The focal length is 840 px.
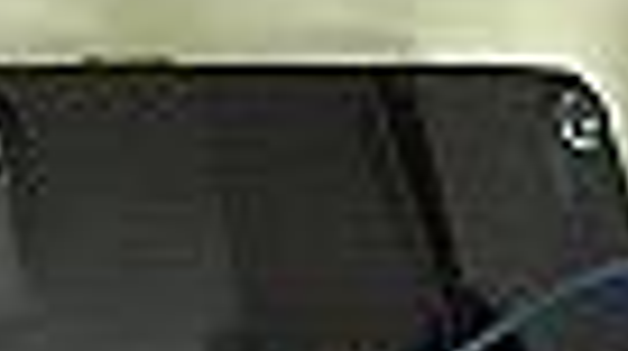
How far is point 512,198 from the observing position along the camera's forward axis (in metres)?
0.706

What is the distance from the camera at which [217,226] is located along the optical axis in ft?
1.821

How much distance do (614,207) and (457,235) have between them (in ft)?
0.634

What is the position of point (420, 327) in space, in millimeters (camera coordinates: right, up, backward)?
(81, -116, -656)

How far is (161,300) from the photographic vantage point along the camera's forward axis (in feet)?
1.730

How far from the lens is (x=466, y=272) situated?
25.85 inches

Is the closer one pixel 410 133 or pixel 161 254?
pixel 161 254

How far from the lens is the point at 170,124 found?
0.559 meters

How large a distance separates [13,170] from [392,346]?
0.990ft

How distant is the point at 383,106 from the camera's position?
712 mm

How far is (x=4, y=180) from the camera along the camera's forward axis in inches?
19.70

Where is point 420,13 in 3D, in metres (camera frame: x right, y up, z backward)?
(0.137, 0.210, -1.076)

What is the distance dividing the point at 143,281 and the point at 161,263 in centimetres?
1.6

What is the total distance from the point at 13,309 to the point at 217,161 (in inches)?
7.09

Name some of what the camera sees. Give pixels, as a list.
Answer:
- blue cable (540, 309)

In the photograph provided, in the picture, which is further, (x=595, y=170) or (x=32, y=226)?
(x=595, y=170)

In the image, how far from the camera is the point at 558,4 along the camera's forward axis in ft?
4.006

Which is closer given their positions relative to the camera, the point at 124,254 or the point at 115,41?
the point at 124,254
